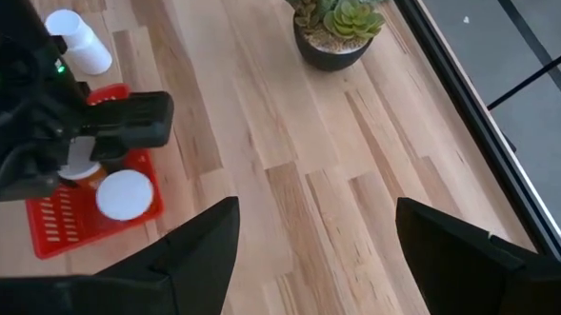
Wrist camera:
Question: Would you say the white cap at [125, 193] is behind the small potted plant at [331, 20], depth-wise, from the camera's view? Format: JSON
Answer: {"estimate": false}

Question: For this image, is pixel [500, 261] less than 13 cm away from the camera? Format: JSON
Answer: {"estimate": true}

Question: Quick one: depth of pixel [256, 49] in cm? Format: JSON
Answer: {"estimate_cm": 42.5}

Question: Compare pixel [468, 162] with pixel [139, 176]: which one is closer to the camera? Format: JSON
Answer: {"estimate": "pixel [139, 176]"}

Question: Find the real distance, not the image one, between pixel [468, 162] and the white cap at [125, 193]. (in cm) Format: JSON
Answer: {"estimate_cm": 39.6}

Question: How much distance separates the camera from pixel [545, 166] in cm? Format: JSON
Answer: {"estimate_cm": 131.0}

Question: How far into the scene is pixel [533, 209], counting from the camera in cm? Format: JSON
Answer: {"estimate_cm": 35.9}

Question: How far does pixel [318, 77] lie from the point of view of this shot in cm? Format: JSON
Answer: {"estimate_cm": 41.5}

